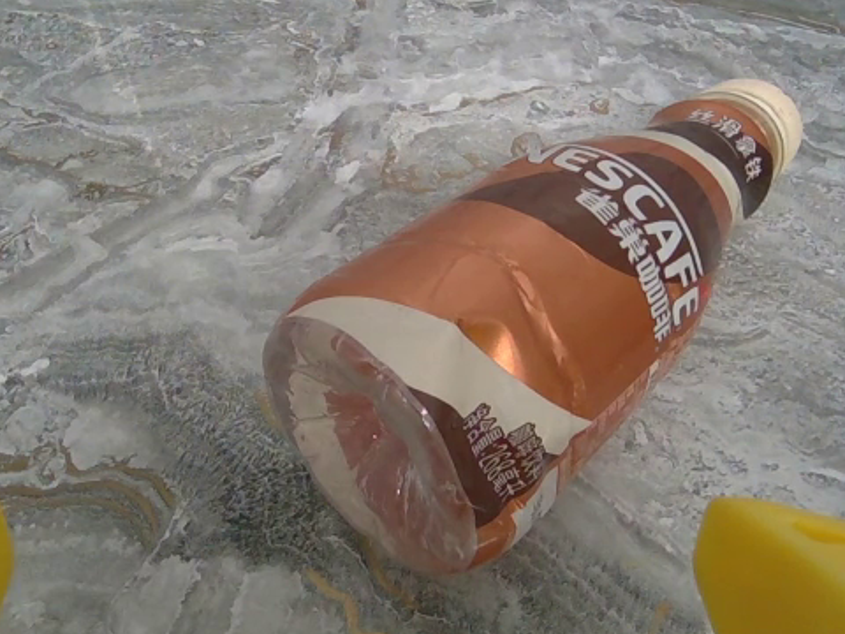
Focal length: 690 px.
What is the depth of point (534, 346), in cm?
11.3
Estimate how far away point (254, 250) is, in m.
0.206
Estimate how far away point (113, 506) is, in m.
0.160
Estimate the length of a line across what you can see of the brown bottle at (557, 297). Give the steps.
Physical size ≈ 5.3 cm
Opposite edges: (485, 180), (629, 414)
Size in the image = √((629 - 485)² + (414 - 180)²) = 275 px
